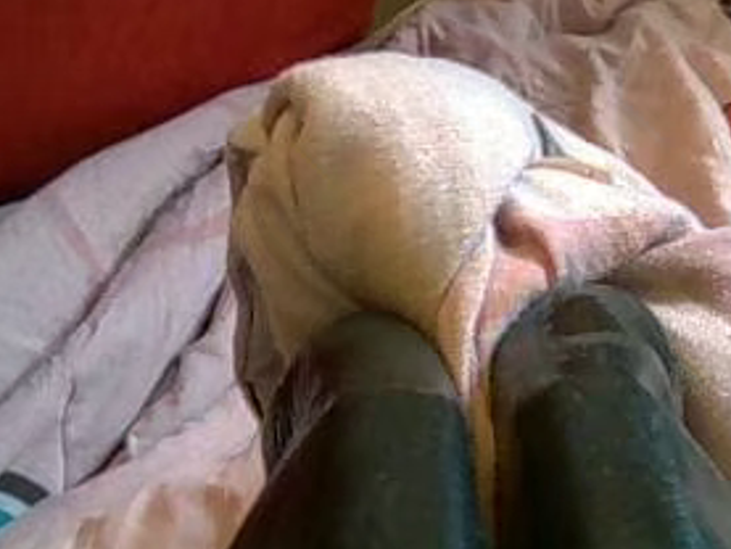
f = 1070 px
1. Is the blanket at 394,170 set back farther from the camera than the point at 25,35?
no
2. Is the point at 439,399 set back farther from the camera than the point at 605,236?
no
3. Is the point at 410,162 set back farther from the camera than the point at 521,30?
no
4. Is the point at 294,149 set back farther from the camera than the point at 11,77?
no
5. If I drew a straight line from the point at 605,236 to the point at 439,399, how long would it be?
0.045 m
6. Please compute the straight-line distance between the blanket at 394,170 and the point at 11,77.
0.432 m
